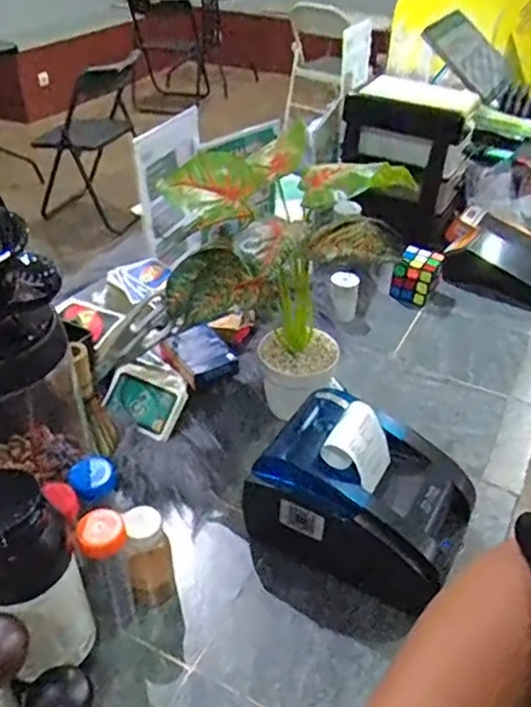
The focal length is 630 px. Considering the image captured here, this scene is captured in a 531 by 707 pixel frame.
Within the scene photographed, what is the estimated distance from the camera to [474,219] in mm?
1018

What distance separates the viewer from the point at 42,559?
0.403 meters

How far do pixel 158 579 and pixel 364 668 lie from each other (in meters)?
0.179

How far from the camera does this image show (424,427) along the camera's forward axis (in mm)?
706

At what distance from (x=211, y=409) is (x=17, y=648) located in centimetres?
38.0

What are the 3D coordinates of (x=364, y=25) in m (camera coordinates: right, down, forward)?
(0.213, -0.708, 1.389)

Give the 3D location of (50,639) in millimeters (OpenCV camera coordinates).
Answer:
(-153, 203, 446)

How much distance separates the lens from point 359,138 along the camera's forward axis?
0.991 meters

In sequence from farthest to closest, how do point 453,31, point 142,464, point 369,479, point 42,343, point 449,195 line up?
point 453,31 > point 449,195 > point 142,464 > point 369,479 > point 42,343

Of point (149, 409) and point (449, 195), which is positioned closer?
point (149, 409)

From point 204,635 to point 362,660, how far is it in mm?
127

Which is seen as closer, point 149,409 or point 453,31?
point 149,409

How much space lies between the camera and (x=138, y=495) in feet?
1.957

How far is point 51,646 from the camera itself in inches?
17.59

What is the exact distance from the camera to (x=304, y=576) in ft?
1.776

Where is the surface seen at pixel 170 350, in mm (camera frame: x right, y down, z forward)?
(-104, -3, 697)

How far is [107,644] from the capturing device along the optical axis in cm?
49.2

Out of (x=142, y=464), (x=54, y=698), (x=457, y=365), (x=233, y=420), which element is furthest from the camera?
(x=457, y=365)

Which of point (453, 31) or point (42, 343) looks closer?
point (42, 343)

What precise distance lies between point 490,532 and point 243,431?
10.43 inches

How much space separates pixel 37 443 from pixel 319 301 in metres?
0.423

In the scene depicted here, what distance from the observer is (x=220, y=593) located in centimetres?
53.3

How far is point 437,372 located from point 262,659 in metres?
0.412
